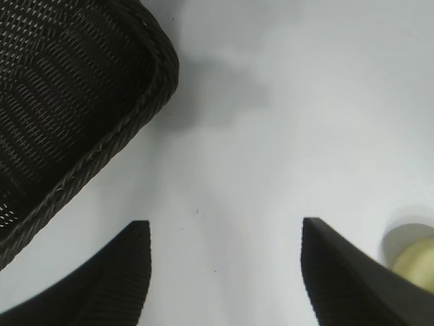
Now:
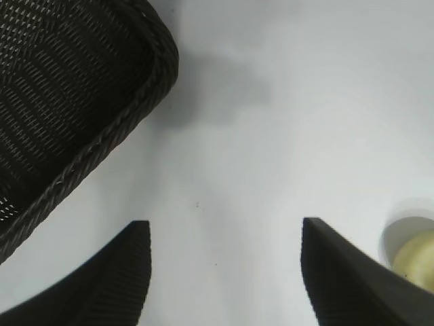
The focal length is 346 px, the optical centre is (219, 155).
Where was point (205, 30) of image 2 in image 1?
[205, 37]
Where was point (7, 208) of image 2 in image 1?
[7, 214]
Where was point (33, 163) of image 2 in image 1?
[33, 169]
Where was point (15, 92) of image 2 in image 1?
[16, 99]
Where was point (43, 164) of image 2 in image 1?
[44, 169]
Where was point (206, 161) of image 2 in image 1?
[206, 167]
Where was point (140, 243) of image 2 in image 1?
on the gripper
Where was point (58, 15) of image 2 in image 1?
[60, 23]
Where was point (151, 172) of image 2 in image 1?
[151, 177]
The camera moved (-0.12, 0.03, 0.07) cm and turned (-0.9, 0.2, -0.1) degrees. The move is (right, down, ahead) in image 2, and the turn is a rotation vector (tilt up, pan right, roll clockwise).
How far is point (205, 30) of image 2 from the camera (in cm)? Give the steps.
Match in image 1: (205, 37)
Lens distortion: small
Corrected for the turn = (205, 37) rotated by (0.9, -0.2, 0.1) degrees = (204, 31)
Shift in x = 204 - 205 = -1 px, too small to triangulate
Depth by eye ≈ 31.6 cm
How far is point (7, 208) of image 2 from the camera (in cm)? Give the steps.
Match in image 1: (7, 214)
Lens distortion: small
Corrected for the turn = (7, 214) rotated by (0.9, -0.2, 0.1) degrees = (6, 208)
Shift in x = 6 - 7 = -1 px, too small to triangulate
Depth by eye ≈ 32.9 cm
